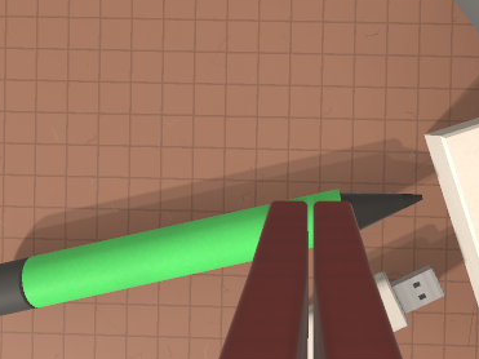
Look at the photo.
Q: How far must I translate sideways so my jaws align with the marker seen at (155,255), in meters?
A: Left: 0.041 m.
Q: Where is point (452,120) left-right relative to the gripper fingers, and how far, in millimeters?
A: Right: 40 mm.
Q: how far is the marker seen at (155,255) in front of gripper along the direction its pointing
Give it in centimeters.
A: About 4.5 cm.
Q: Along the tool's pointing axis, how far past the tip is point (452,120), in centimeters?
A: About 7.1 cm.
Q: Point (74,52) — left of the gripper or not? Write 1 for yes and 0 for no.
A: 1
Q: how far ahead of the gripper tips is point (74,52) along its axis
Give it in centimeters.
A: About 8.2 cm.
